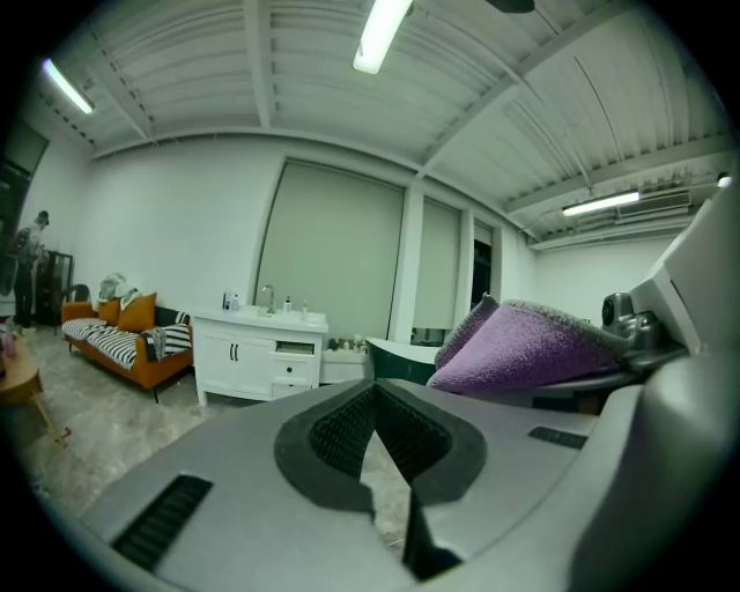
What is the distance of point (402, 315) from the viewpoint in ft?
6.38

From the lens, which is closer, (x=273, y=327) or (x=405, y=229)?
(x=273, y=327)

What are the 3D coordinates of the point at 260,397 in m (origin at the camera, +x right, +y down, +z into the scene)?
(-0.824, 0.761, 1.047)

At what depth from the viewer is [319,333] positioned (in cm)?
119.2

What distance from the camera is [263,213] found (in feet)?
4.75

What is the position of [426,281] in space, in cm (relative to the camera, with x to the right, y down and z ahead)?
(70.5, -16.8, 223.6)

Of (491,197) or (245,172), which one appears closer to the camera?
(245,172)

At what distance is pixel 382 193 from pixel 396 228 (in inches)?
19.18

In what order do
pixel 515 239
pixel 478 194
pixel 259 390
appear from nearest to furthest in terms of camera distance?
pixel 259 390, pixel 478 194, pixel 515 239

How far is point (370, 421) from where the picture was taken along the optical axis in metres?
0.10

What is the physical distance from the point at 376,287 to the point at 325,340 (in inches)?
32.76

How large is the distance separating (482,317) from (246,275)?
1.80 m

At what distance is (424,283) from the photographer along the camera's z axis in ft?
7.31

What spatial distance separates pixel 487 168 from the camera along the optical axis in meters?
1.76

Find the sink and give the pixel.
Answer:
(267, 318)

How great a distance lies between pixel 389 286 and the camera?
2085 millimetres

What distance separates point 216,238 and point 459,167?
293.5 centimetres

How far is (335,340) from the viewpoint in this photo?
1871 mm
